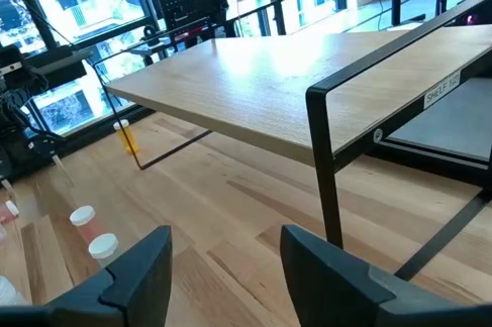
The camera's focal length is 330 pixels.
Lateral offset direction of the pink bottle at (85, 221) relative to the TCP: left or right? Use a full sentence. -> To line up with the pink bottle at (85, 221), the gripper must shift left.
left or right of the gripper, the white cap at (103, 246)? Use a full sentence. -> Aligning the TCP with the white cap at (103, 246) requires a shift to the left.
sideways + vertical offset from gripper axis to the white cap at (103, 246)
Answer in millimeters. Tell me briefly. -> You'd move 98 mm left and 101 mm down.
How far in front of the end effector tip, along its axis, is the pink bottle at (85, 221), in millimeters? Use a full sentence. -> The pink bottle at (85, 221) lies ahead of the gripper tips, along the gripper axis, by 215 mm.
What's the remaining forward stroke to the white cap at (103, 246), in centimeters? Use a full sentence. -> Counting only the direction the gripper points, the white cap at (103, 246) is ahead of the jaw tips by 15.8 cm.
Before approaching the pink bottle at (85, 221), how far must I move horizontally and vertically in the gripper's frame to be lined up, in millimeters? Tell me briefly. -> It's 134 mm left and 105 mm down.
